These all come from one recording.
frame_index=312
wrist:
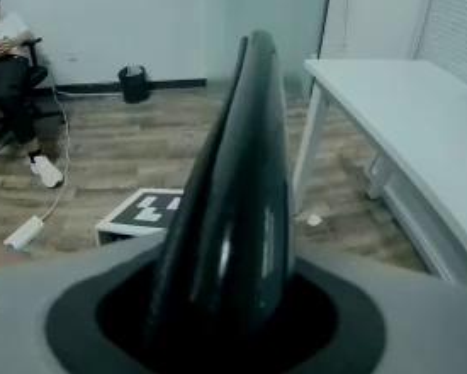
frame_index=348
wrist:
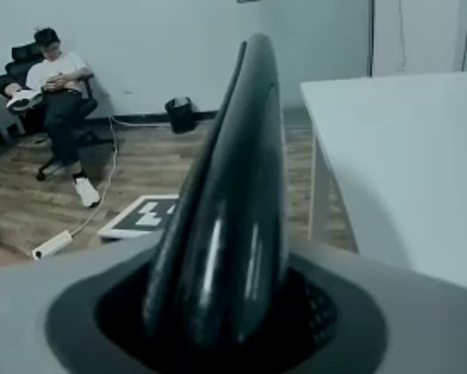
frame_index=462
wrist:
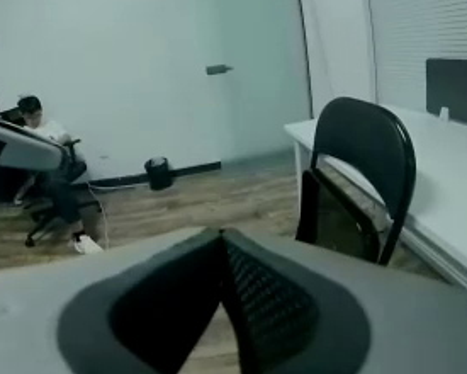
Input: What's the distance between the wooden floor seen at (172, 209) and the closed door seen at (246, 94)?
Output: 1.16 m.
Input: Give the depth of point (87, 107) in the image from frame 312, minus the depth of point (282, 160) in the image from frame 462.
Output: -0.61 m.
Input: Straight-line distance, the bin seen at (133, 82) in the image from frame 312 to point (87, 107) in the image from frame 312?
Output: 0.44 m.
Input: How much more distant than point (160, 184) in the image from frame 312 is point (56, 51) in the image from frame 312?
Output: 0.23 m.
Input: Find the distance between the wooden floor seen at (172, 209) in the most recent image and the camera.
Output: 2.09 m.
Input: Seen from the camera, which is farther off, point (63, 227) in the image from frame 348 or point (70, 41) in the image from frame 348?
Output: Point (70, 41) in the image from frame 348.
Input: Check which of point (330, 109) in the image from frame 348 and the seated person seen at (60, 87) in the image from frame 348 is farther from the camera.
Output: The seated person seen at (60, 87) in the image from frame 348.
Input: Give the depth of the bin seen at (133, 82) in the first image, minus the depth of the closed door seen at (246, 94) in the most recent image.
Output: -0.31 m.
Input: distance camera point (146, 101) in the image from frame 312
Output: 1.93 m.
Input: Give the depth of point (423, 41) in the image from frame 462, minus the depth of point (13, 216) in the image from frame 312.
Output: -0.29 m.
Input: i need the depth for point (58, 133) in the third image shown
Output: 1.93 m.
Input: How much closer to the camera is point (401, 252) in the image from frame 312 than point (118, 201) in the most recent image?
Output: 1.11 m.
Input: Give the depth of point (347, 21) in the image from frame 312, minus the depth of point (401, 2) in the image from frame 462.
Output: 0.98 m.
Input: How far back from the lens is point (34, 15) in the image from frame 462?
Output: 1.62 m.
